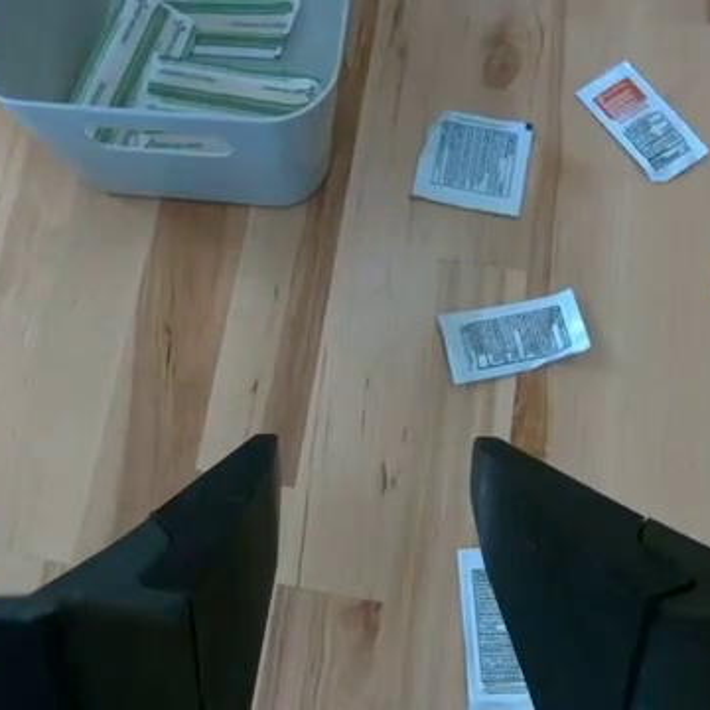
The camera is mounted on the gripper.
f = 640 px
how far up or down should you move the gripper, in its own frame, to line up on the small white packet at pixel (622,99) (millimetres)? Answer in a sentence.
The gripper-frame vertical offset from the gripper line to the small white packet at pixel (622,99) comes out to 69 millimetres up.
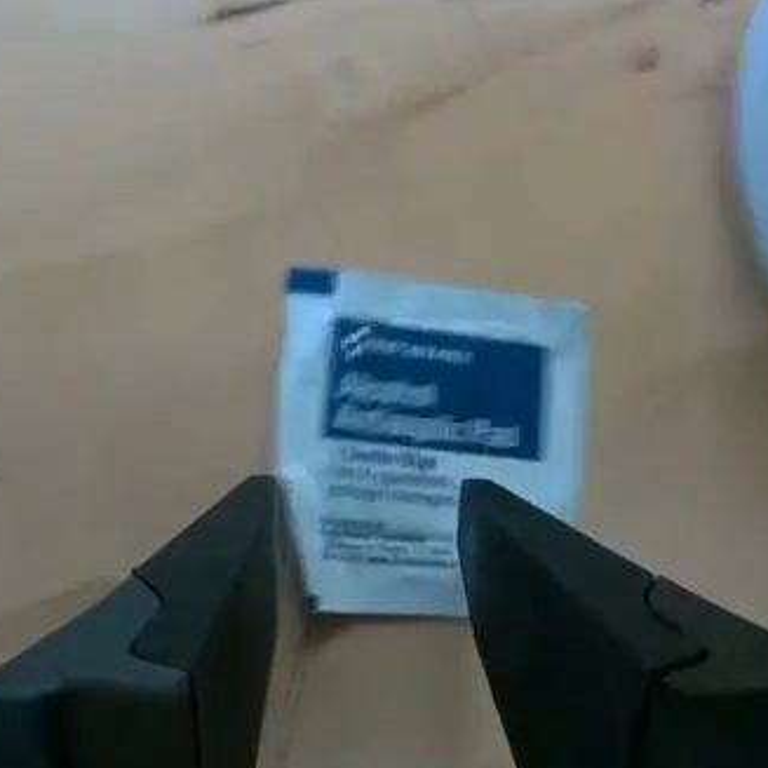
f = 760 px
how far up or down should you move the gripper, in its own frame, to line up on the white antiseptic pad packet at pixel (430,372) (millimetres)? Answer in a sentence.
The gripper-frame vertical offset from the gripper line to the white antiseptic pad packet comes out to 17 millimetres up.
